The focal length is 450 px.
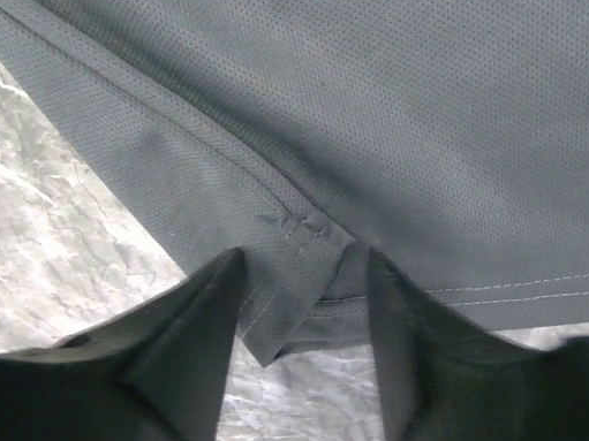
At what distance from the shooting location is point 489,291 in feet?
0.511

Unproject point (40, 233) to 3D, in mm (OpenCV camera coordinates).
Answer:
(-92, 5, 169)

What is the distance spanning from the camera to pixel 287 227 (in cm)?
15.3

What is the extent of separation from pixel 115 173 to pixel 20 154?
3.8 centimetres

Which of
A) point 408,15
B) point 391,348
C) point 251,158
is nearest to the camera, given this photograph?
point 391,348

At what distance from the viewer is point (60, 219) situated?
165 mm

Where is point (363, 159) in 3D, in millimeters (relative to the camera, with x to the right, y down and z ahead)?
(21, -19, 137)

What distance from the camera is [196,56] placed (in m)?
0.132

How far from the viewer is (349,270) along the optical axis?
15.6 centimetres

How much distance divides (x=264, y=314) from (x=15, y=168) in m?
0.099

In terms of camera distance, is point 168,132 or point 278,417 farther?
point 278,417

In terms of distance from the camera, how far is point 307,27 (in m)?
0.124

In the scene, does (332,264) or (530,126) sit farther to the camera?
(332,264)

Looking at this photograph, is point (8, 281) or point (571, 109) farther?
point (8, 281)

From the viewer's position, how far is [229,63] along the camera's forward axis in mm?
131

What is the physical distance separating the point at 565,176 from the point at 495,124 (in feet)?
0.094

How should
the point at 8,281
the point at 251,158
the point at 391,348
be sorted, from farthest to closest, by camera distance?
the point at 8,281, the point at 251,158, the point at 391,348

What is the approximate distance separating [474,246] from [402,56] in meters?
0.067

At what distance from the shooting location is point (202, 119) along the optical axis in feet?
0.442

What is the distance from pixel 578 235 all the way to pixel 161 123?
136 mm

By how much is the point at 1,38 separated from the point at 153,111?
0.149 ft

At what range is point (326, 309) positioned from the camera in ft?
0.528

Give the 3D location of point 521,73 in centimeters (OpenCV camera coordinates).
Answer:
(6.4, -4.2, 12.2)
